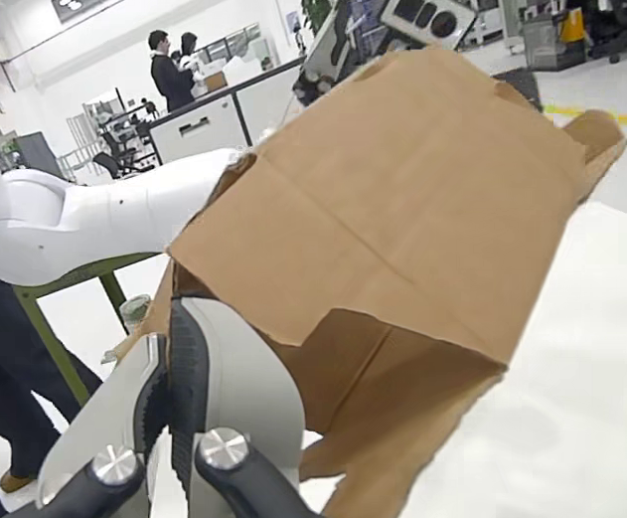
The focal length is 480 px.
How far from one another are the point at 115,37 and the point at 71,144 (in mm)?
1477

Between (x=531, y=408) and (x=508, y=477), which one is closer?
(x=508, y=477)

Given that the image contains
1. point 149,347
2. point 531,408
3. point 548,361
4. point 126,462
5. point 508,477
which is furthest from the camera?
point 548,361

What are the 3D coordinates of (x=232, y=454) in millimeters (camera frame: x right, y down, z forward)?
(-14, 34, 77)

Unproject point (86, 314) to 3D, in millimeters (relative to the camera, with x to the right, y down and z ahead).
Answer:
(-1298, 311, 2512)

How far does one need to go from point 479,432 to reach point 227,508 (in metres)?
0.384

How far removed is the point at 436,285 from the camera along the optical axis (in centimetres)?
13.5

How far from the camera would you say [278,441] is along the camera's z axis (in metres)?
0.091

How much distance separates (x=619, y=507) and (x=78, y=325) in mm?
2574

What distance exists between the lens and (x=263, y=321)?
119 mm

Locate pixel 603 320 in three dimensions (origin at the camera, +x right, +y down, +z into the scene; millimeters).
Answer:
(260, 59, 500)

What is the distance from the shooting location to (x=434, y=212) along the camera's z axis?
5.80 inches

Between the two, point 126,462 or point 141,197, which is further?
point 141,197

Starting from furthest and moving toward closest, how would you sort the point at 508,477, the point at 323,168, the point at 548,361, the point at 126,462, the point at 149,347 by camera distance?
the point at 548,361 → the point at 508,477 → the point at 323,168 → the point at 149,347 → the point at 126,462

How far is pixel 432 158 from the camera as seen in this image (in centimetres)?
15.9

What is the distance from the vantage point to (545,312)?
536 millimetres

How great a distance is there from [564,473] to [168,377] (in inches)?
13.94

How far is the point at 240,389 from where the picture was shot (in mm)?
89

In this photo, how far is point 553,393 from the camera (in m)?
0.434

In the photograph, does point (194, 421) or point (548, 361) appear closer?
point (194, 421)

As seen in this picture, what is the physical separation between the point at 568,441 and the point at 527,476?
1.77 inches

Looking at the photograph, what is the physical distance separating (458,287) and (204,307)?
7.1cm

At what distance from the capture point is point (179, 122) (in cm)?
177.8
